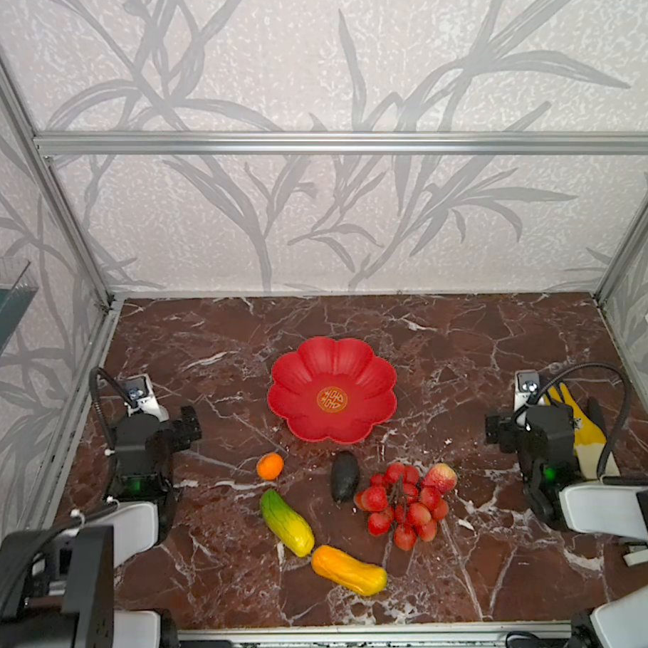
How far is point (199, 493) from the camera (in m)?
0.932
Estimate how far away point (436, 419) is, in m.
1.034
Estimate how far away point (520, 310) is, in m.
1.219
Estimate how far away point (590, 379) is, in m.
1.095
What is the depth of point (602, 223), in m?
1.136
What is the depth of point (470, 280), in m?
1.262
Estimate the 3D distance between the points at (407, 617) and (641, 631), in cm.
33.8
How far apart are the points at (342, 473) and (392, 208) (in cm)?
55.4
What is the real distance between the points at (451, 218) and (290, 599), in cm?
80.1
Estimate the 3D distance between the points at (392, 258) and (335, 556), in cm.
66.8
